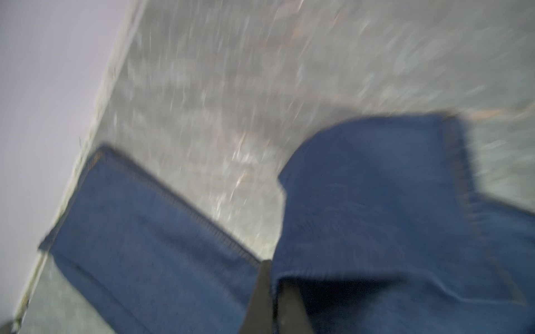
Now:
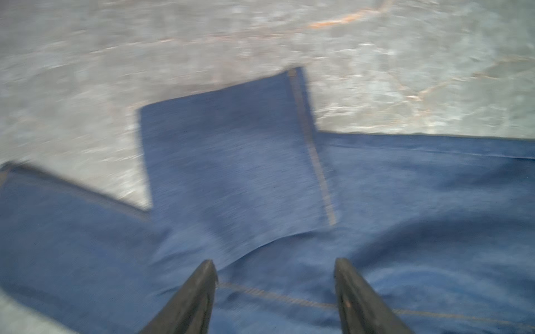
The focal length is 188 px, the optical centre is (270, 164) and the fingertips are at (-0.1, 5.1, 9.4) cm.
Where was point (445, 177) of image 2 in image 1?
out of view
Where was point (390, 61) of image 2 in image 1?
[524, 166]
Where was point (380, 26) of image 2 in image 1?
[519, 129]
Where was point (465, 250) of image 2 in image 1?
out of view
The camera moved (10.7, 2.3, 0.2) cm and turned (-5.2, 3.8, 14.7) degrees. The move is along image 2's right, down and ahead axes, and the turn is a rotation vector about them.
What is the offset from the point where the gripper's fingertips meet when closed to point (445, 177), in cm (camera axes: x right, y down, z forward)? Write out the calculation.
In image 1: out of view, so can't triangulate
Depth by eye: about 20.0 cm
Right of the camera = (x - centre x) * depth / focal length = (445 - 270) * 20.0 / 188 = 18.6 cm
Down from the camera = (y - centre y) * depth / focal length = (177 - 164) * 20.0 / 188 = 1.4 cm
From the fingertips = (right, down, depth) - fingertips = (18.6, 1.4, 20.0) - (-0.1, 5.1, 9.4) = (18.7, -3.7, 10.6) cm
Between the fingers? no
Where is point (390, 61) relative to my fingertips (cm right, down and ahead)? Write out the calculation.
In image 1: (524, 166)
Lens distortion: small
With the camera's turn undone = (524, 166) rotated by (5.2, -3.8, -14.7) degrees = (487, 91)
Shift in x = 487 - 390 = 97 px
Pixels from centre = 487 - 270 = 217 px
Depth = (focal length * move right - pixels from centre * move ahead) / shift = (188 * 10.7 - 217 * 0.2) / 97 = (2011.6 - 43.4) / 97 = 1968.2 / 97 = 20.3 cm
Right of the camera: about 13.0 cm
Down from the camera: about -10.4 cm
From the fingertips = (right, down, depth) - fingertips = (13.0, -10.4, 20.3) - (-0.1, 5.1, 9.4) = (13.1, -15.5, 10.9) cm
Between the fingers? no
